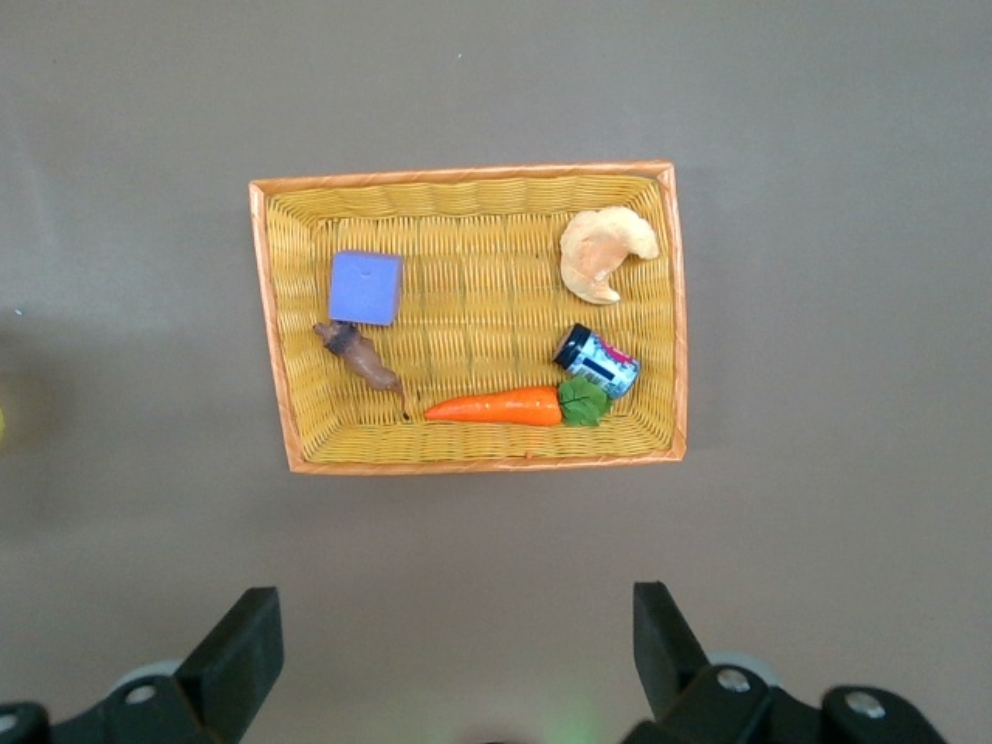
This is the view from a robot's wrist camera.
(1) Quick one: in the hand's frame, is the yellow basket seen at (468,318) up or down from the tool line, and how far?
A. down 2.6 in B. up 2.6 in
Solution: B
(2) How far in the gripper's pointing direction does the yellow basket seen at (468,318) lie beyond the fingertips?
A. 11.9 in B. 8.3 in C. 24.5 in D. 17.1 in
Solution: D
